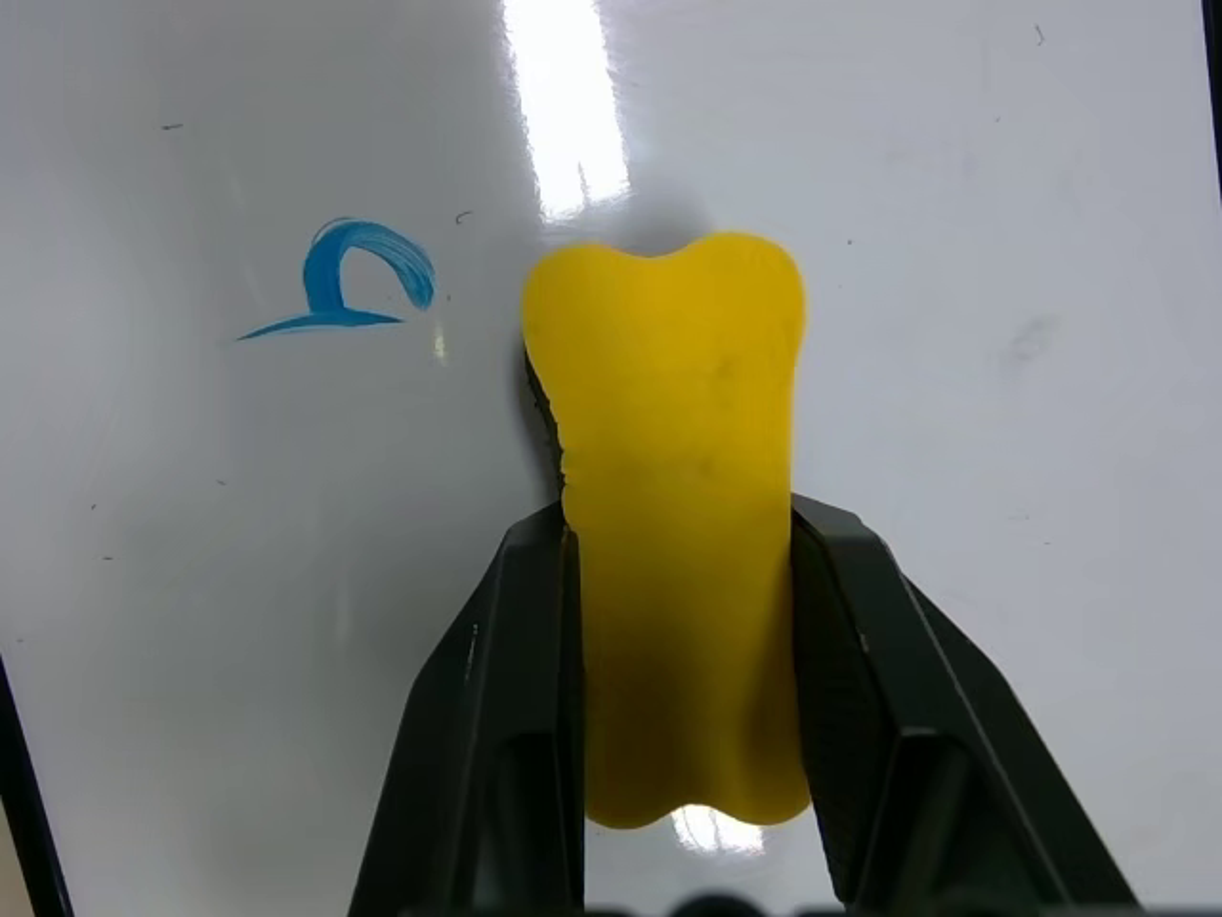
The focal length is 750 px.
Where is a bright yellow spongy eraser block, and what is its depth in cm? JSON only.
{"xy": [663, 358], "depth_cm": 8.5}
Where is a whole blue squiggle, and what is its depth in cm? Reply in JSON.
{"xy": [346, 234], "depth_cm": 9.9}
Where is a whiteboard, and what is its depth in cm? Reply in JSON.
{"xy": [249, 526], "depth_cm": 10.1}
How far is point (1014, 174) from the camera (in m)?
0.11
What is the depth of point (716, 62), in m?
0.10
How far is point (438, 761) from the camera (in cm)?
6.1
